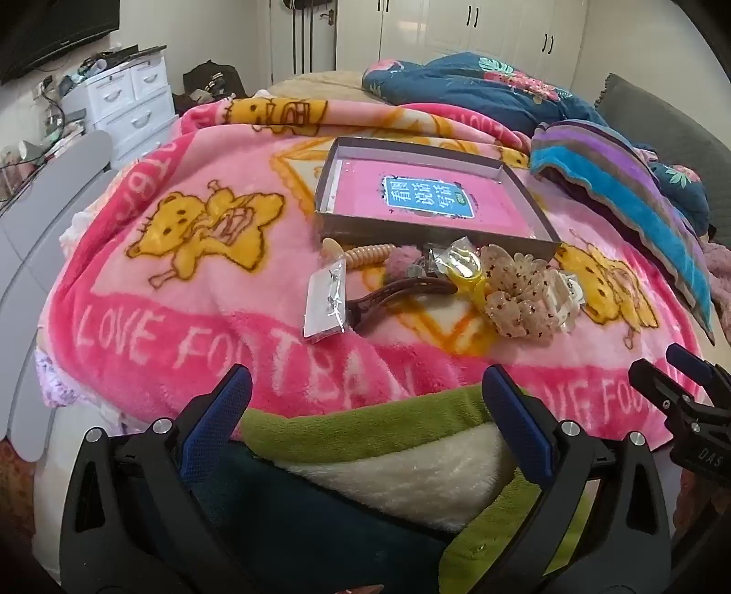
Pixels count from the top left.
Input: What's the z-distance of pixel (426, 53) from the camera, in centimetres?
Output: 185 centimetres
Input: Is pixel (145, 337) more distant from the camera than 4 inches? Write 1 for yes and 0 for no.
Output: 1
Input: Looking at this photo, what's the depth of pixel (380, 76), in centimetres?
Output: 77 centimetres
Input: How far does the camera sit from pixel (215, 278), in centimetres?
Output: 24 centimetres
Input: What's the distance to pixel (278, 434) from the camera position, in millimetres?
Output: 151 millimetres
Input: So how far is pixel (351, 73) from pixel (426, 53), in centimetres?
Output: 130 centimetres
